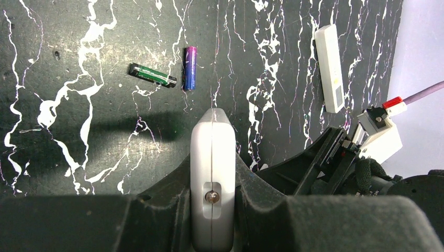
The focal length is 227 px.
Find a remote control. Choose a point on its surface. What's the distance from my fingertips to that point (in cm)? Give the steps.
Where the fingertips would meet: at (214, 155), depth ≈ 14.9 cm
Remote control: at (330, 68), depth ≈ 37.2 cm
Ahead = object depth − fingertip depth = 37.2 − 14.9 = 22.3 cm
Right of the fingertips ≈ 18.8 cm
Down from the fingertips ≈ -11.6 cm
Total distance = √(ahead² + right² + down²) = √(22.3² + 18.8² + (-11.6)²) = 31.4 cm
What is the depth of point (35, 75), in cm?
16.1
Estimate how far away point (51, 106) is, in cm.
16.9
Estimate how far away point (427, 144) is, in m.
0.607
